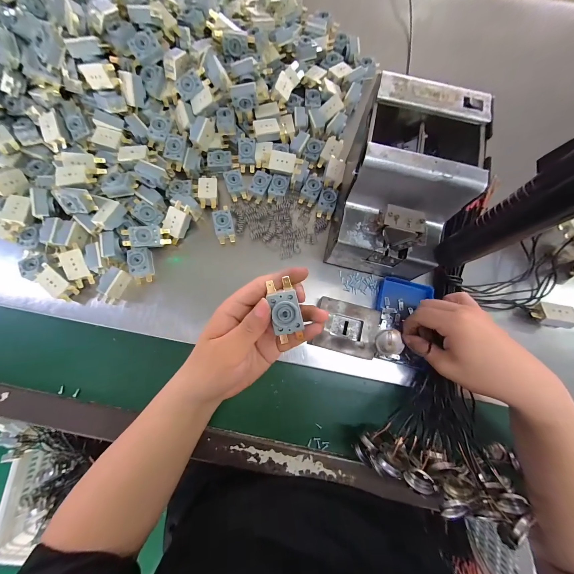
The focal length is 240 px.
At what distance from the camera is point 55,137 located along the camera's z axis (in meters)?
0.35

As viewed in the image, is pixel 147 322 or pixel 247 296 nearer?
pixel 247 296

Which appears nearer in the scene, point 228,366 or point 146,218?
point 228,366

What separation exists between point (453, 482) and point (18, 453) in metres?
1.09

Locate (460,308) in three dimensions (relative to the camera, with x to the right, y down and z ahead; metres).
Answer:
(0.191, 0.023, 0.270)

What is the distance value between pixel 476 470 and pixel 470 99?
0.40 meters

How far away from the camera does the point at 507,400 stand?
0.24 m

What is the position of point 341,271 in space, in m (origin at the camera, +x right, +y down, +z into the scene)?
(0.079, -0.023, 0.358)

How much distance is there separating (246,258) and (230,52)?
12.82 inches

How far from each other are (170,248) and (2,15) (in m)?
0.41

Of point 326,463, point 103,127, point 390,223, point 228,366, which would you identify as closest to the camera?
point 228,366

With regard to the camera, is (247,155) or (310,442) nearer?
(310,442)

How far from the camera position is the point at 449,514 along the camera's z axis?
23.0 centimetres

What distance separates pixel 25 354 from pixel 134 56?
48.7 cm

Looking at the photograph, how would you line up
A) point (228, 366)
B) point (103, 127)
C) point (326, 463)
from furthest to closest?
point (103, 127)
point (326, 463)
point (228, 366)

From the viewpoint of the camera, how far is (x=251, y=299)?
0.22 meters

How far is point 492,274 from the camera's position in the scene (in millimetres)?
405

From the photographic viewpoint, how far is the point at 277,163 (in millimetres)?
363

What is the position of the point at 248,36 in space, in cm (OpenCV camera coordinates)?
(-6.0, -38.8, 38.0)

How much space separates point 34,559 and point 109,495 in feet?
0.24

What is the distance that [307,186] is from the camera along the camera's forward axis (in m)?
0.37

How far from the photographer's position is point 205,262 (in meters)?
0.37

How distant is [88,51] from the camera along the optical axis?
1.090ft
